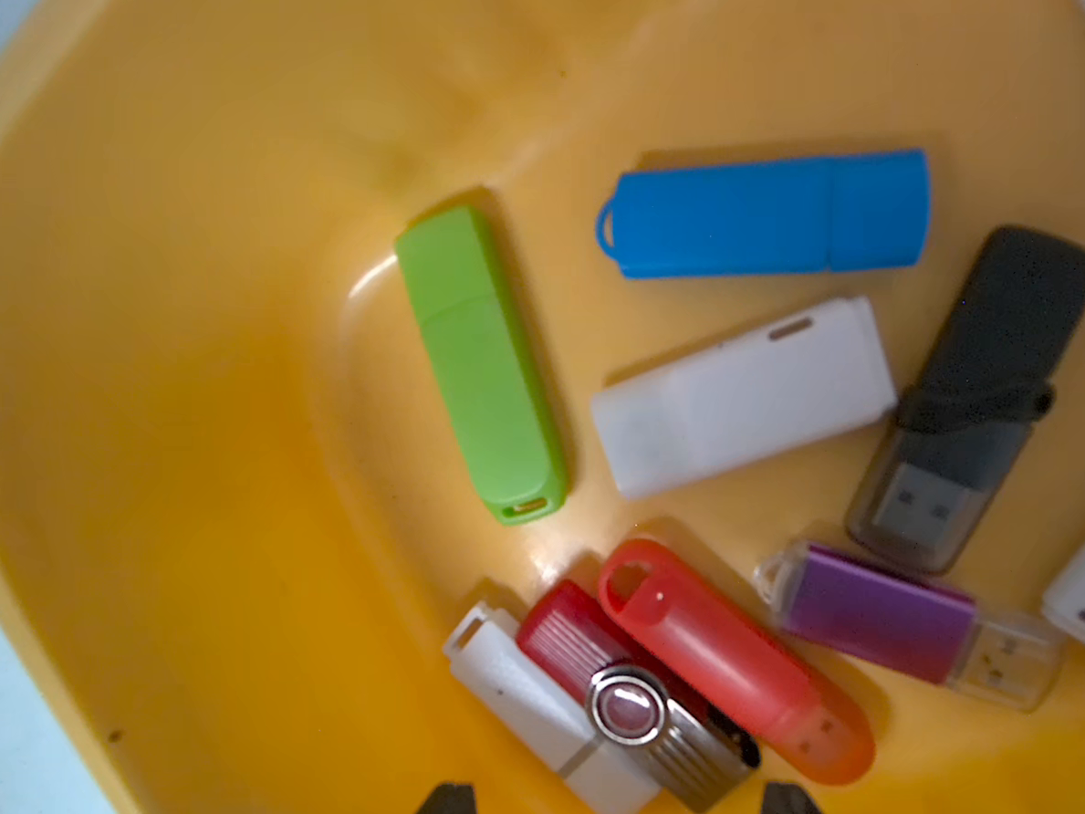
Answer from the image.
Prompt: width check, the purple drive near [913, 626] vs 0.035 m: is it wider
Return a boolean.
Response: false

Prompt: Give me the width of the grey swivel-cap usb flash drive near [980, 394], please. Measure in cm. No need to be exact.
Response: around 2 cm

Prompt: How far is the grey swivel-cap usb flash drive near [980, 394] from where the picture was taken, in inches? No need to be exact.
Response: around 4 in

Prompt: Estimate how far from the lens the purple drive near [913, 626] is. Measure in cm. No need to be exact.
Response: around 12 cm

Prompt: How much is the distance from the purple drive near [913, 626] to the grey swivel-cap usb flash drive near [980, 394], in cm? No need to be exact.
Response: around 4 cm

